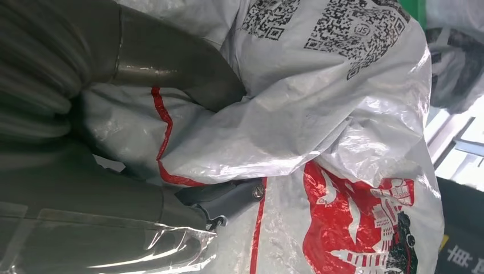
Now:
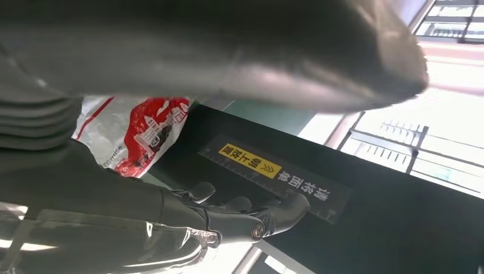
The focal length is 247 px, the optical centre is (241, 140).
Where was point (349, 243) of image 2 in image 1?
out of view
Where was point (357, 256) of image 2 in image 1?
out of view
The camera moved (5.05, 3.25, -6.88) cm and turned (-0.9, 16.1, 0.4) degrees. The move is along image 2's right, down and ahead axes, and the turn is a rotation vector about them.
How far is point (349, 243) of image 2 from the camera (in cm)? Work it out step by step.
In image 1: out of view, so can't triangulate
Depth by eye ~ 16.9 cm
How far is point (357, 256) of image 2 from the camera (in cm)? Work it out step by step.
In image 1: out of view, so can't triangulate
Depth by eye ~ 16.3 cm
